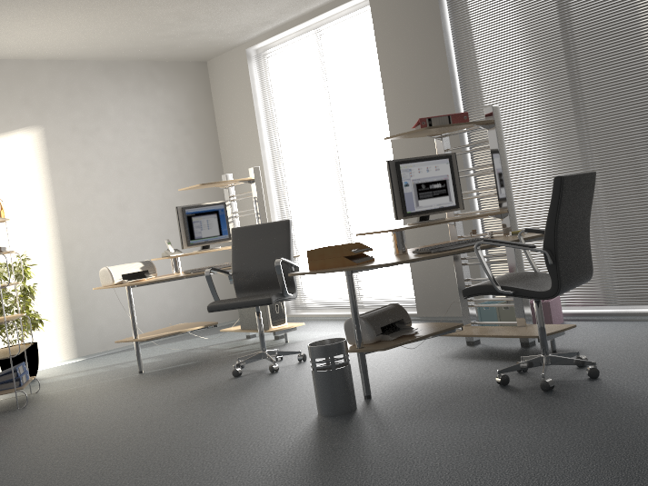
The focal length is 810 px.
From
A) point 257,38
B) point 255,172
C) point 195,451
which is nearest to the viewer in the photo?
point 195,451

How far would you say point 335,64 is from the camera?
778cm

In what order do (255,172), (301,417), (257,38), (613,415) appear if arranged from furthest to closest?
(257,38)
(255,172)
(301,417)
(613,415)

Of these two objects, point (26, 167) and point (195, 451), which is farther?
point (26, 167)

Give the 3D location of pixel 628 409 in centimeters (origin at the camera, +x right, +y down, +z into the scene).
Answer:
(132, 72, 345)

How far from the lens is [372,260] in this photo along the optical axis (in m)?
4.60

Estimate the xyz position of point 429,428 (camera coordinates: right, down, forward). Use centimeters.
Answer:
(48, 84, 368)

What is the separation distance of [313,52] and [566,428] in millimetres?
5362

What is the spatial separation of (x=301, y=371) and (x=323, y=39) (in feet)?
11.7

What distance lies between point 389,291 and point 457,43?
2.45 m

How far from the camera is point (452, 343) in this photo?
18.7 feet

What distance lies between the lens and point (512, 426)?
11.5 feet

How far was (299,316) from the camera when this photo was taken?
27.9ft

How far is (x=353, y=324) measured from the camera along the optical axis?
4452mm

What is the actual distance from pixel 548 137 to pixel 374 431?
9.84 feet

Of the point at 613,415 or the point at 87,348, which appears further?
the point at 87,348

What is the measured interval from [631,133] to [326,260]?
237 cm

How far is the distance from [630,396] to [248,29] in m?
5.62

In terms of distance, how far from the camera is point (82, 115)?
27.2 ft

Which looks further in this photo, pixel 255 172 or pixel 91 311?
pixel 91 311

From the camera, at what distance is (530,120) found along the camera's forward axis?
5966 mm

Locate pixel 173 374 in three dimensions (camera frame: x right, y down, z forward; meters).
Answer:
(-1.15, 1.01, 6.34)

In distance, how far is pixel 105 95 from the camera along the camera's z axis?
8.46 metres
